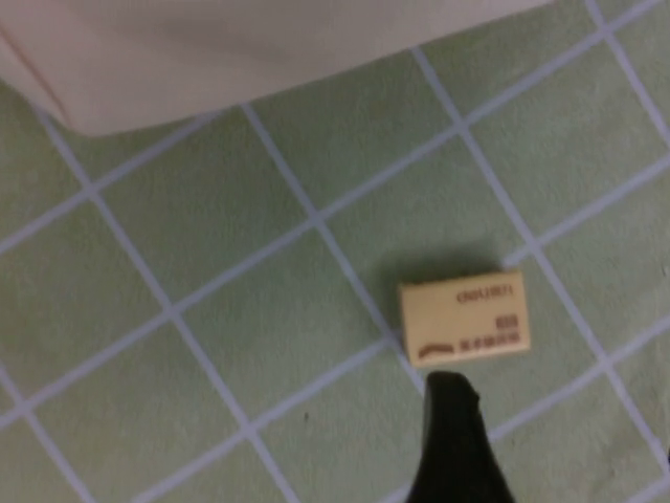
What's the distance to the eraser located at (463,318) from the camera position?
187 millimeters

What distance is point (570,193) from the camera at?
194 millimeters

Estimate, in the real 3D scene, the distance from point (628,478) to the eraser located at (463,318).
76 millimeters

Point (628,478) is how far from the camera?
200 millimeters

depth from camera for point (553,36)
192 millimeters

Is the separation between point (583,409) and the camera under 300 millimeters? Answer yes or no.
yes

